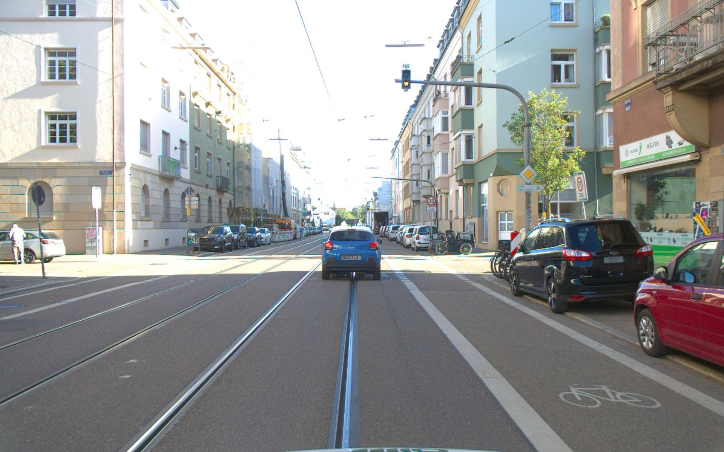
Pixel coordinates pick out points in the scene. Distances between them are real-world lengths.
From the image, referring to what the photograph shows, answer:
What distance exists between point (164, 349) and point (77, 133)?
2866cm

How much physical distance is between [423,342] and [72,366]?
4.26 metres

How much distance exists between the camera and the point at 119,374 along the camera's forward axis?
6417 mm

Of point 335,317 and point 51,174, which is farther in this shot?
point 51,174

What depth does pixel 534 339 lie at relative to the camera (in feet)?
28.0

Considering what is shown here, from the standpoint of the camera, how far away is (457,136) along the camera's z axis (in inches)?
1603

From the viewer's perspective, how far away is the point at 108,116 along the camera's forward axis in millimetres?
32704

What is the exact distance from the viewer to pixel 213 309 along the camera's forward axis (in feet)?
37.4

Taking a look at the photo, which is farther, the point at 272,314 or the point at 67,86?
the point at 67,86

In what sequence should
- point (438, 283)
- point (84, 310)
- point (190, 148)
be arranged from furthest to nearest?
1. point (190, 148)
2. point (438, 283)
3. point (84, 310)

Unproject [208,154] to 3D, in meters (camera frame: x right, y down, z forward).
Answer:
(-13.40, -5.49, 51.28)

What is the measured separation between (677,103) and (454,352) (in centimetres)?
848

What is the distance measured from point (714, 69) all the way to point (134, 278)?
16.5 metres

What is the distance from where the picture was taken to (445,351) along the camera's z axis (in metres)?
7.45

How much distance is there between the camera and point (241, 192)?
6528cm

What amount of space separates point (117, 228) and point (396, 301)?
80.7 ft

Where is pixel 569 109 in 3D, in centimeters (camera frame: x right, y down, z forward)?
(1098, -585, 3313)

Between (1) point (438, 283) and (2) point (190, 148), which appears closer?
(1) point (438, 283)

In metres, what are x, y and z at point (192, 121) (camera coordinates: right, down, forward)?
(-13.24, -7.23, 45.84)

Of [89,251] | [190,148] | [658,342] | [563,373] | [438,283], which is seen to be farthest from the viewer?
[190,148]

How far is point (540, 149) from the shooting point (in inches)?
1151

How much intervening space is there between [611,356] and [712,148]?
7.43m

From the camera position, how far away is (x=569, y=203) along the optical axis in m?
35.1
